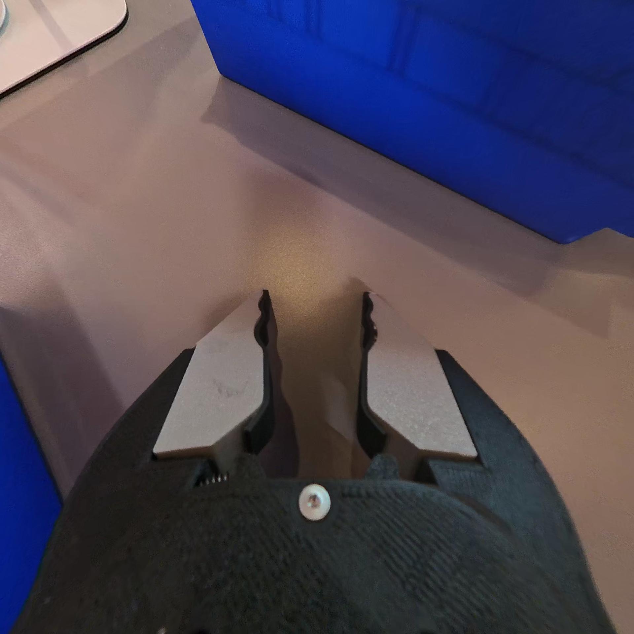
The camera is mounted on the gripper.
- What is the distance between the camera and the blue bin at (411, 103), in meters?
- ~0.138 m
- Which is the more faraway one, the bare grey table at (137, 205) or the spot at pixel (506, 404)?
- the bare grey table at (137, 205)
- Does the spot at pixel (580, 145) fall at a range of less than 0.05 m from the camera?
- no
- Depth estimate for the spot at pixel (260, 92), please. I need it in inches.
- ~7.4 in
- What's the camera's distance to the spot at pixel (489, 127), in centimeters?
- ~12.7 cm
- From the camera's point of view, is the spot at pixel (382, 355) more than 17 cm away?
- no
